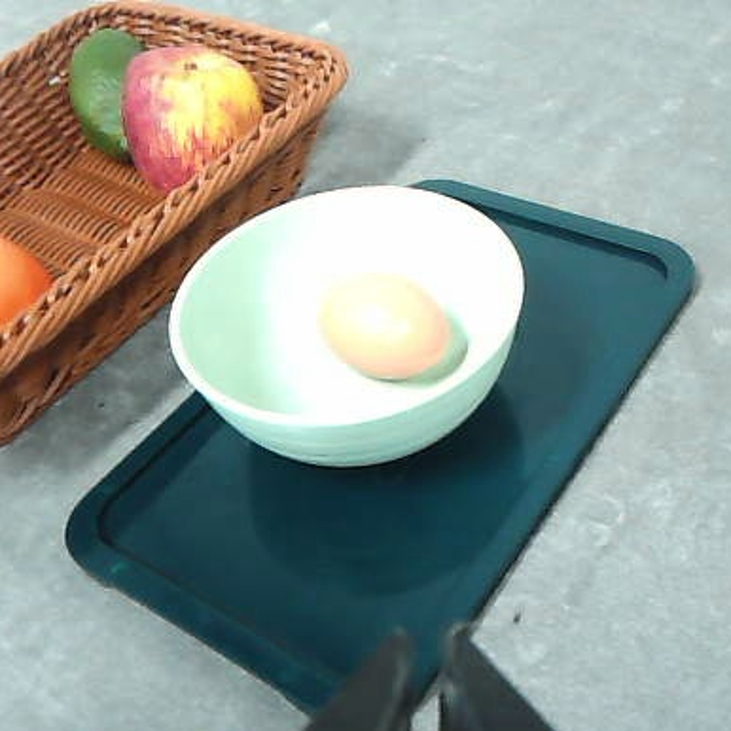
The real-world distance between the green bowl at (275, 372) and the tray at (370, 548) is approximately 3.6 in.
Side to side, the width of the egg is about 2.2 in.
